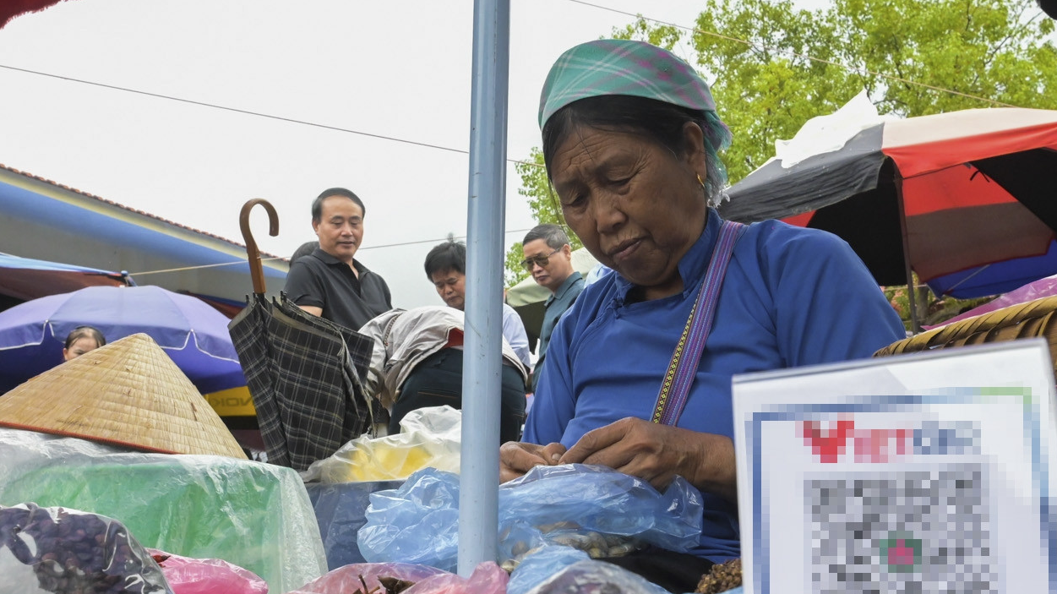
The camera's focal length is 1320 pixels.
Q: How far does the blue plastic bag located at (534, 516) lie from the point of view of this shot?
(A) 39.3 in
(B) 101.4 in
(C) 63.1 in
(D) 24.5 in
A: (A) 39.3 in
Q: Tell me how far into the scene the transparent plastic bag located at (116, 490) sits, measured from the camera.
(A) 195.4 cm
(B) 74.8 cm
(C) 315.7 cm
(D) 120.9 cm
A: (D) 120.9 cm
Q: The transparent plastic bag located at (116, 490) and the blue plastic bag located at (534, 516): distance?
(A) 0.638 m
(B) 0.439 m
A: (B) 0.439 m
